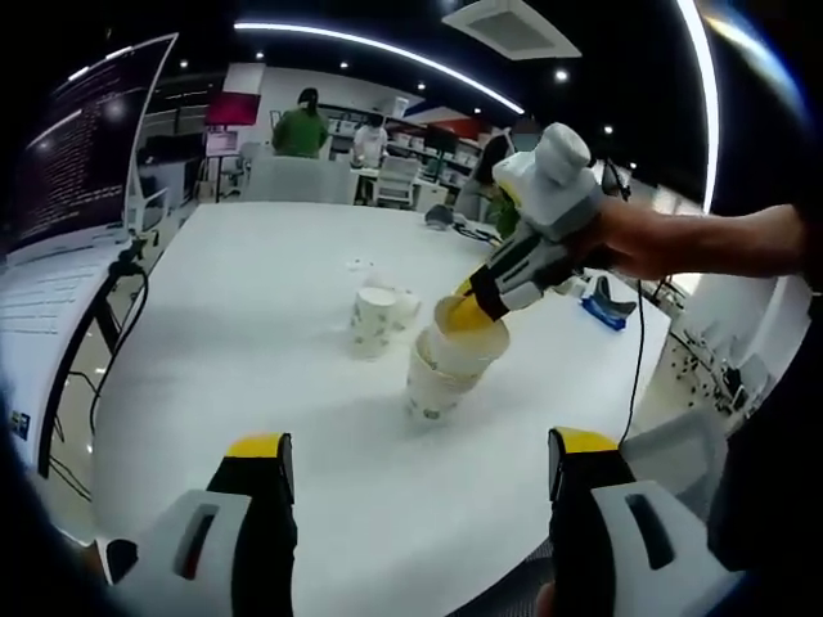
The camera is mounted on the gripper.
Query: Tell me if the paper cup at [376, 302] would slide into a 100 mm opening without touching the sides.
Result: Yes.
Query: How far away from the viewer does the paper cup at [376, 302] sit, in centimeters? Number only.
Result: 33.1
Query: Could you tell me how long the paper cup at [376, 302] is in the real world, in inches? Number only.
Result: 3.7
